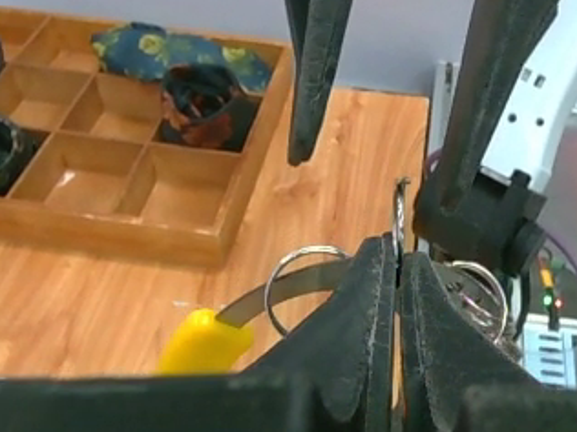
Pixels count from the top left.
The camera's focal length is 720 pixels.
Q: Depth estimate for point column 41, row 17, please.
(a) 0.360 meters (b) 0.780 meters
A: (b)
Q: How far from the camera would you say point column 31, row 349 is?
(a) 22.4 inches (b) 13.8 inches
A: (a)
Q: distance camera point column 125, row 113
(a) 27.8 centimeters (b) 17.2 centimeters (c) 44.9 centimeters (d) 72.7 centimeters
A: (d)
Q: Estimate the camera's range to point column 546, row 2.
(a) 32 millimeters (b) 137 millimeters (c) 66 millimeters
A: (b)
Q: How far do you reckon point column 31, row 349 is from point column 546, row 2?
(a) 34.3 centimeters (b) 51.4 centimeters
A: (b)
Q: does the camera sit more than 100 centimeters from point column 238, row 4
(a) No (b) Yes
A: (a)
